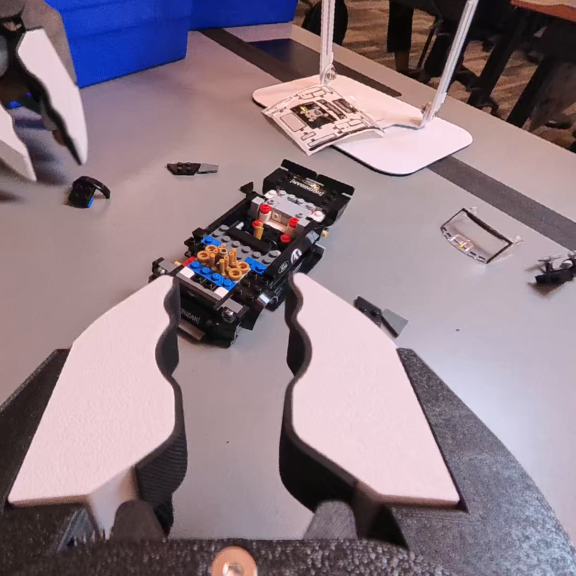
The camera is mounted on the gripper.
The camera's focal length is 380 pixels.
How far is the surface at (498,161) from where the picture was taken? A rough figure will do.
46 cm
The surface at (372,262) from the surface at (511,35), distance? A rough figure will do.
194 cm
How far is it from the surface at (330,389) over to the surface at (562,235)? A rough figure will do.
37 cm
what depth is the surface at (372,262) at
A rough figure will do.
30 cm
Do you think the surface at (488,201) or the surface at (330,389) is closer to the camera?
The surface at (330,389)
Nearer to camera: the surface at (186,415), or the surface at (562,235)?
The surface at (186,415)
